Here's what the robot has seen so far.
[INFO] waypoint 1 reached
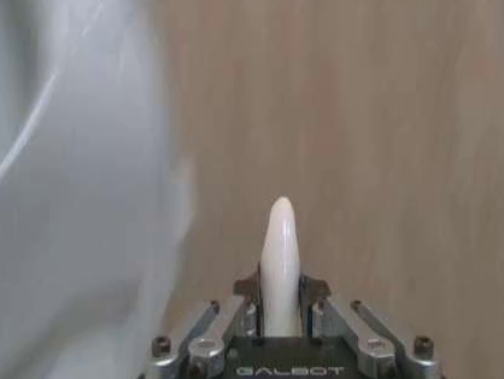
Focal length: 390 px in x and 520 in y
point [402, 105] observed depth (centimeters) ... 43.1
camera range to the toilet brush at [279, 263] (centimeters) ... 20.5
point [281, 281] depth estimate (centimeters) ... 20.3
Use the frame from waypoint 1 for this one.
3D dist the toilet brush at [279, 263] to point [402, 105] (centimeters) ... 29.1
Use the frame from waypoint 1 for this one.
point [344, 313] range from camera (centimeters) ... 15.9
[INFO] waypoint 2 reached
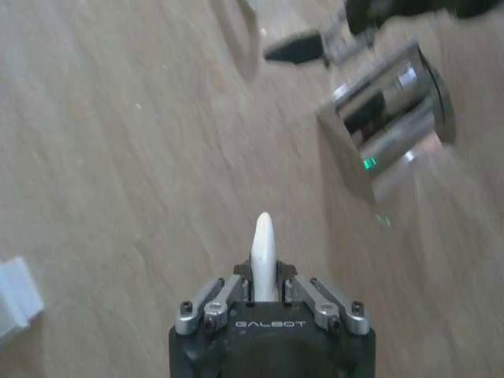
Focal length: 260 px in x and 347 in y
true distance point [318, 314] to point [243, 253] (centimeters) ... 30.5
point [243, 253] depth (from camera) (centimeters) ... 43.0
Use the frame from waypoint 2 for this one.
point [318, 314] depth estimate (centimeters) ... 13.1
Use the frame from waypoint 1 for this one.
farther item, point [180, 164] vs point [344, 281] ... point [180, 164]
